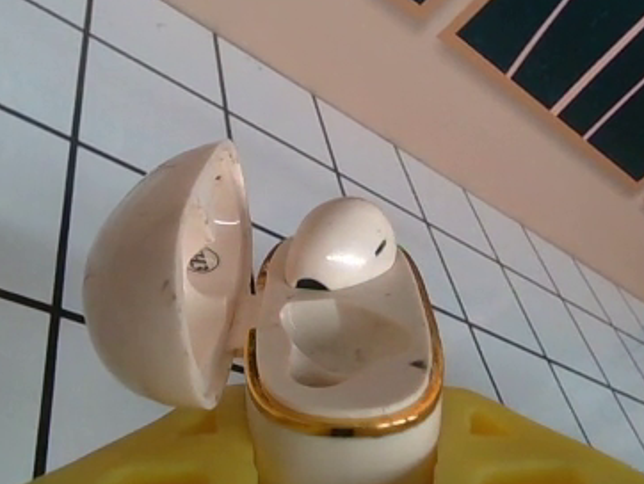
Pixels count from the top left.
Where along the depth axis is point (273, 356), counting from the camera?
3.2 in
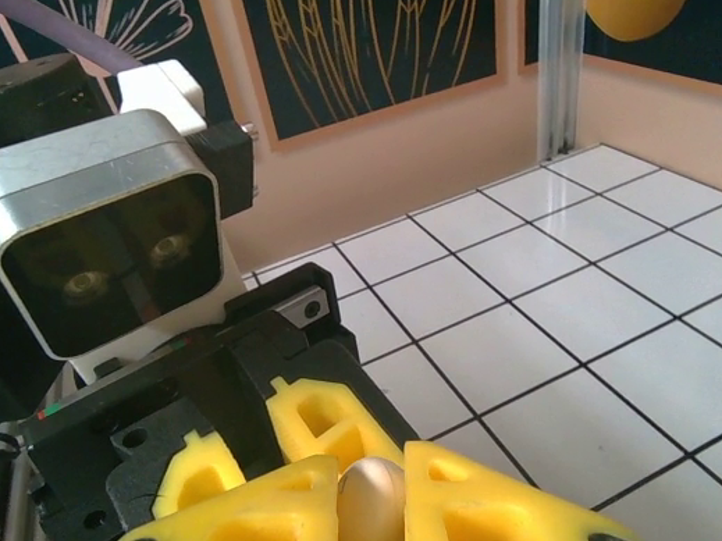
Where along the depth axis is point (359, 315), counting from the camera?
21.2 in
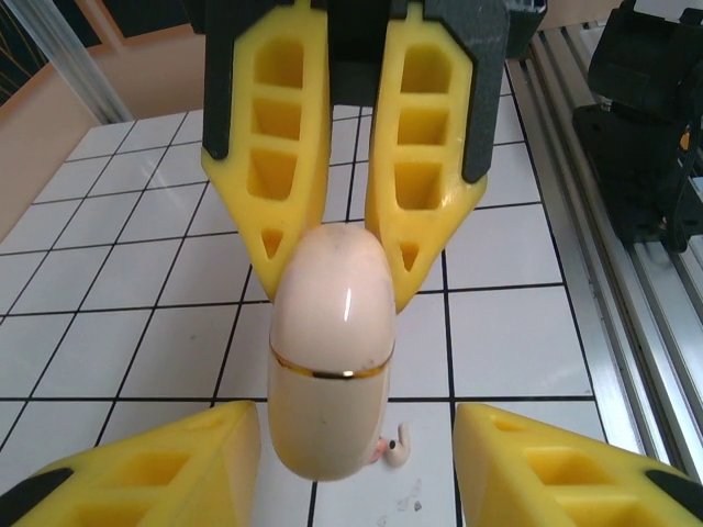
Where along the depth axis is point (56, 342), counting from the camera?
18.0 in
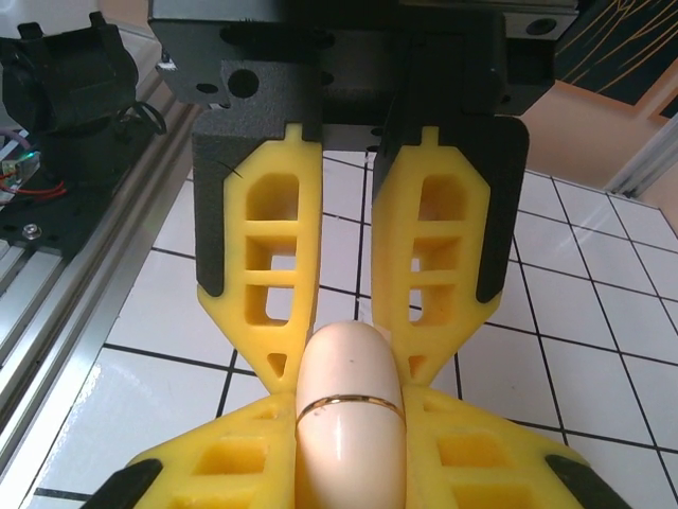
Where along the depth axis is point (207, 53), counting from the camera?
3.6 in
